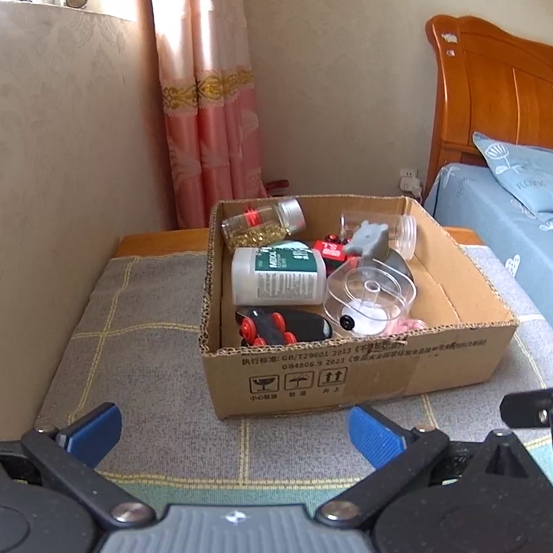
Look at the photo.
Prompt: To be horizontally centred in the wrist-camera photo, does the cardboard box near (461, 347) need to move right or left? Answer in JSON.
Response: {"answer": "left"}

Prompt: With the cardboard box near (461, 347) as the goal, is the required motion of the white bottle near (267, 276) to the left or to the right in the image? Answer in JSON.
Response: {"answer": "right"}

